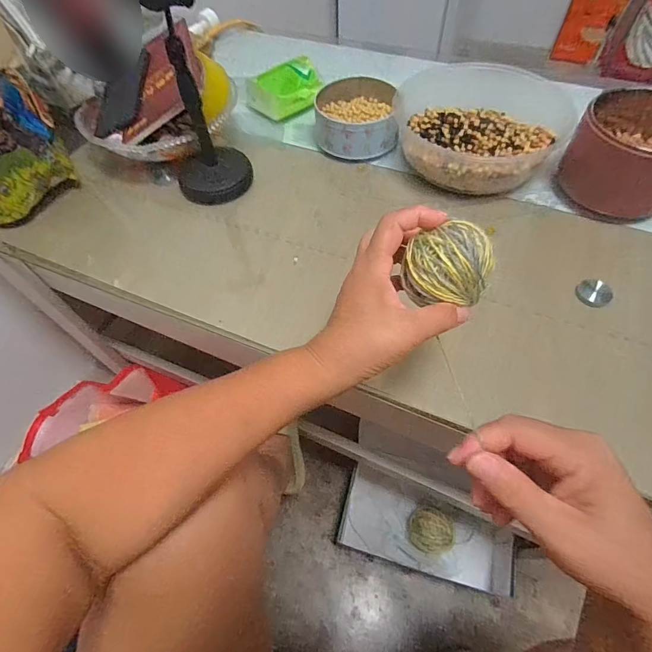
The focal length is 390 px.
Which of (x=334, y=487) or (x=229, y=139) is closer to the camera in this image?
(x=229, y=139)

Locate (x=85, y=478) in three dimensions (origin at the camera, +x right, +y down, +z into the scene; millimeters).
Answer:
(-143, 91, 233)

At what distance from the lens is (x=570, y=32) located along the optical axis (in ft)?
5.430

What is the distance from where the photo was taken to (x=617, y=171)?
1.610 feet

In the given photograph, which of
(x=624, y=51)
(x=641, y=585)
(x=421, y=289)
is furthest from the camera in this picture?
(x=624, y=51)

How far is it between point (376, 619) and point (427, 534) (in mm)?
188

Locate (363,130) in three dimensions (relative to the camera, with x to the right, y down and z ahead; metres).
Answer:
(0.053, -0.277, 0.554)

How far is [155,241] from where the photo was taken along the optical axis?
0.659 metres

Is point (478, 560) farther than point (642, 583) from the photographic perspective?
Yes

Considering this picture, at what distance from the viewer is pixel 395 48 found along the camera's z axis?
1.577 metres

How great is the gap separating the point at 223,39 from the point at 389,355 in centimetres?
91.1

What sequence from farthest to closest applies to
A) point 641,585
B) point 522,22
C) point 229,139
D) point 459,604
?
1. point 522,22
2. point 459,604
3. point 229,139
4. point 641,585

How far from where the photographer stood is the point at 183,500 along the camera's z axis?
0.249 m

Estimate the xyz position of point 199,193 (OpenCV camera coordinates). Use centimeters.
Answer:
(-18.9, -19.7, 58.4)

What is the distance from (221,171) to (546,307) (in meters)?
0.469

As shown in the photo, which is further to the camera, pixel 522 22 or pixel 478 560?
pixel 522 22

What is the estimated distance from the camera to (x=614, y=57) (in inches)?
53.03

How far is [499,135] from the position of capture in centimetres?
56.5

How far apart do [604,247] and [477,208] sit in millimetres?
161

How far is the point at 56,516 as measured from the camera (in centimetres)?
22.6

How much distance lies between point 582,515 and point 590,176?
1.575 feet

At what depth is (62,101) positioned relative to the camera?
578 millimetres

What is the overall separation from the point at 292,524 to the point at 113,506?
0.661 metres
